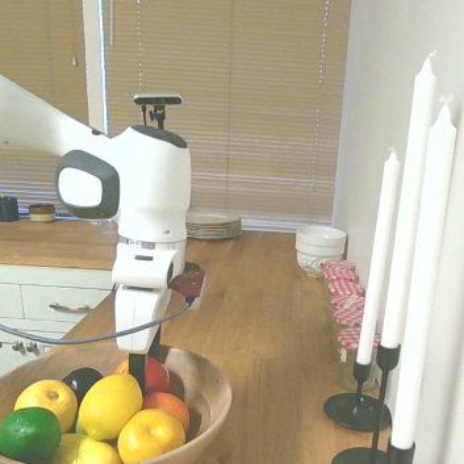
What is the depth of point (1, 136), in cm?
71.9
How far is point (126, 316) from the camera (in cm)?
59.3
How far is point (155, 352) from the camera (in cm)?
75.8
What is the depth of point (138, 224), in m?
0.62
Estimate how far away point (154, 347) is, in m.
0.76
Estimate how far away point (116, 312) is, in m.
0.59
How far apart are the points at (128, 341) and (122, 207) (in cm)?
16.2
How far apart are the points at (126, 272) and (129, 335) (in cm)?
7.3
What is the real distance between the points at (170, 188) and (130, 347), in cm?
19.3
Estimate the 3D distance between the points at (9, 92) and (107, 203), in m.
0.24
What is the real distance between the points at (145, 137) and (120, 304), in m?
0.20
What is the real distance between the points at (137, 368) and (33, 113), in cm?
39.3
